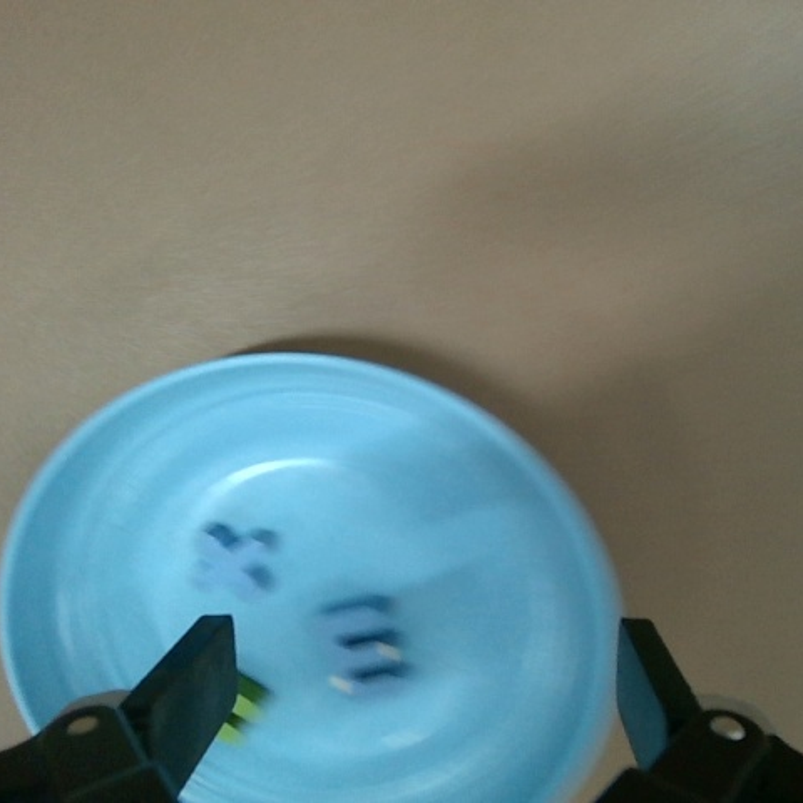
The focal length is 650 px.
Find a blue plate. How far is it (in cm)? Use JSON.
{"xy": [412, 576], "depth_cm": 22.6}
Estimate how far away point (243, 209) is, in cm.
20.3
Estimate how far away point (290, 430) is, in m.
0.213
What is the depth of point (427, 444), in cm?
21.1
